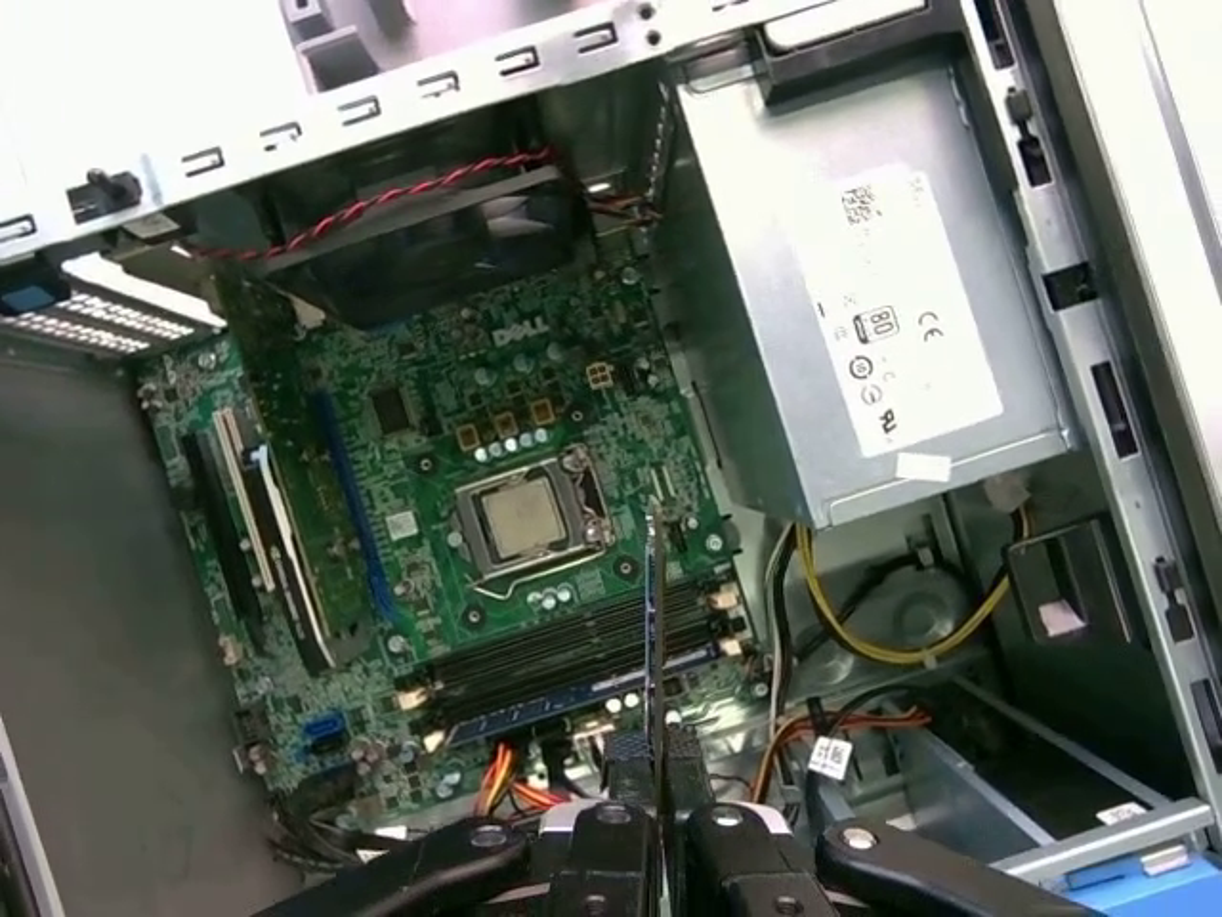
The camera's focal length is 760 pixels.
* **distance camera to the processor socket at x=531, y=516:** 35.1 centimetres
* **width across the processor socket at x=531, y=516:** 6.6 centimetres
